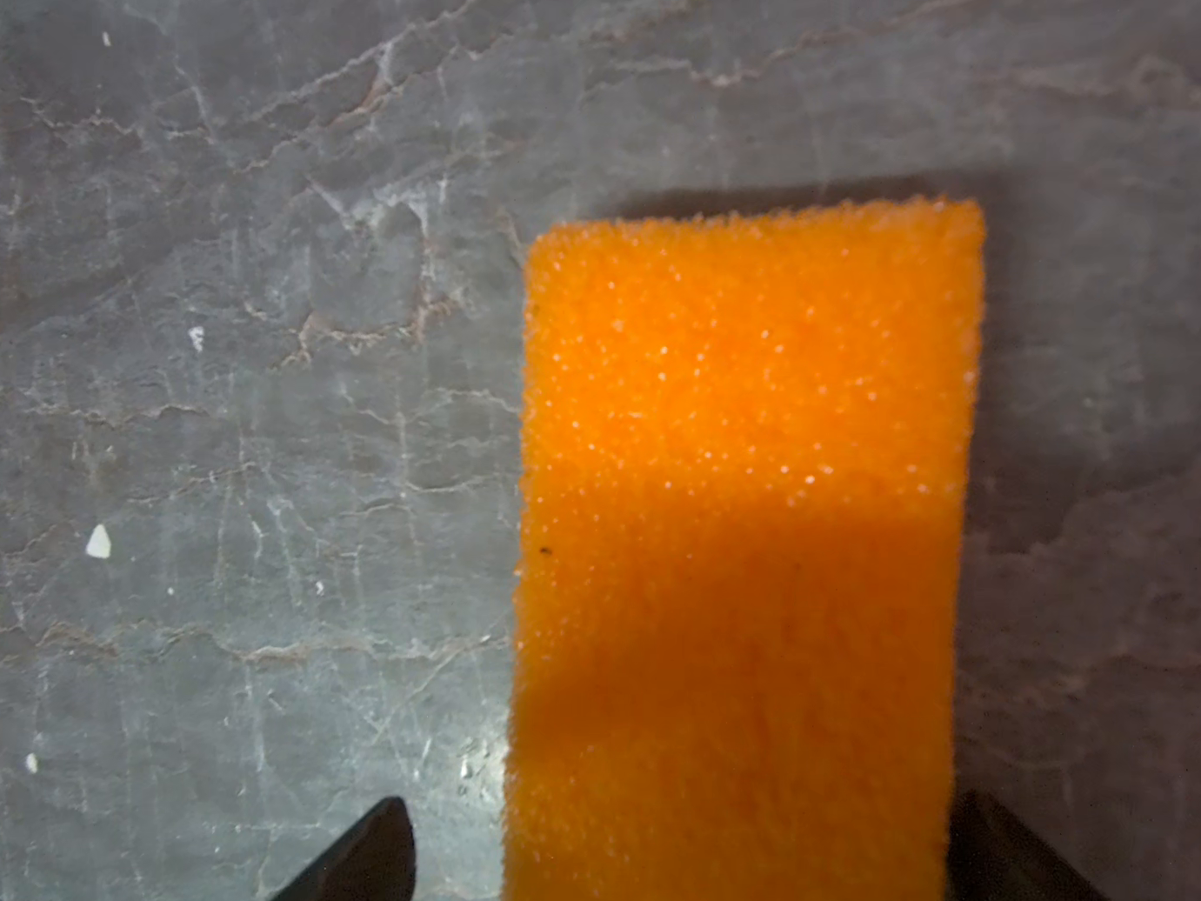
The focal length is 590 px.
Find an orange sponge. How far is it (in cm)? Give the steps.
Pixel: (750, 387)
Endpoints: (516, 604), (953, 622)
Apparent span = sqrt((953 - 516)^2 + (622 - 604)^2) = 437 px
Real span ≈ 6.5 cm
Depth = focal length * real span / apparent span = 590 * 6.5 / 437 = 8.8 cm
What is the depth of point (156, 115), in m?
0.15
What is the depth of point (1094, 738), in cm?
9.1
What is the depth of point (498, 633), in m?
0.12
